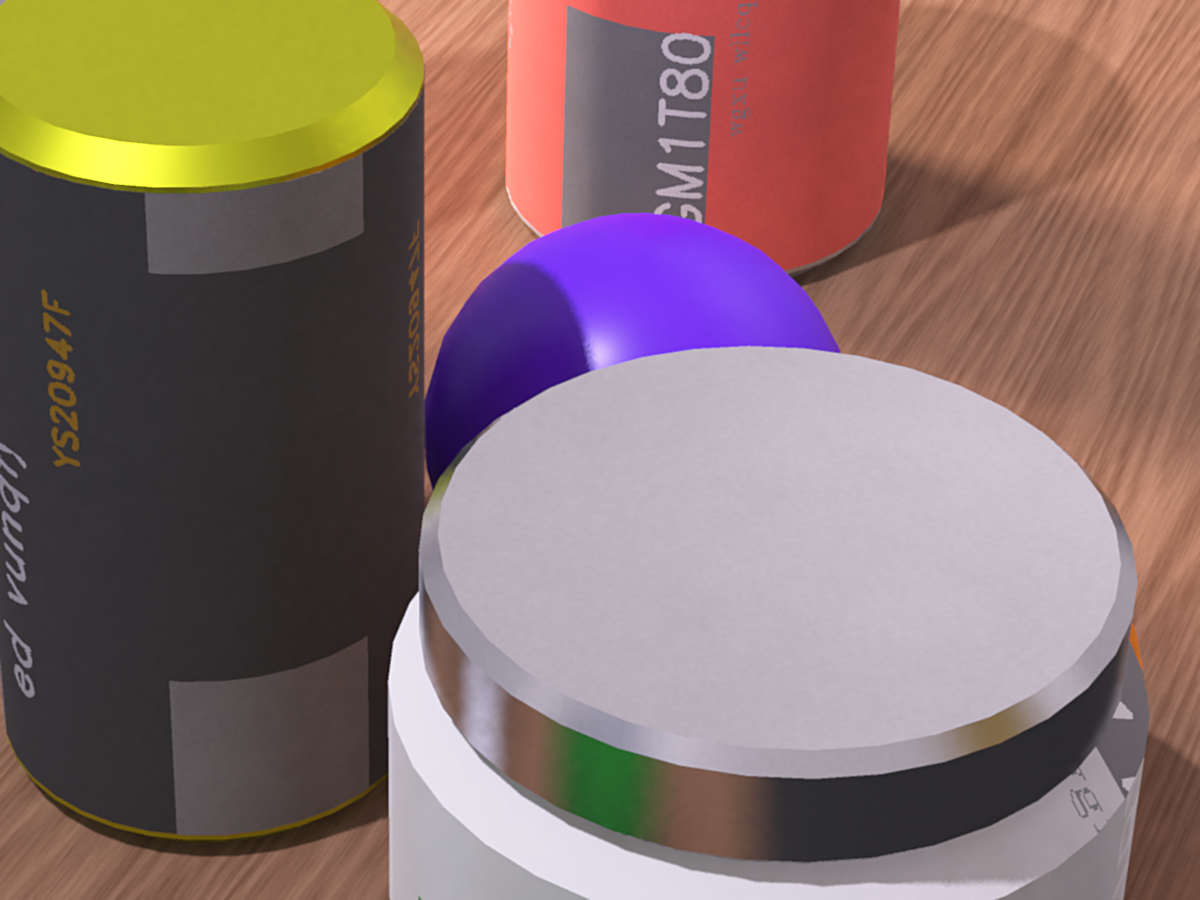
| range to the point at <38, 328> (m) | 0.50 |
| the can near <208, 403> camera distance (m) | 0.50 |
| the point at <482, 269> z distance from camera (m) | 0.69 |
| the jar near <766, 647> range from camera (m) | 0.37 |
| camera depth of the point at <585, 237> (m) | 0.57 |
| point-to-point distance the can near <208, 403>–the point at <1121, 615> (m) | 0.16 |
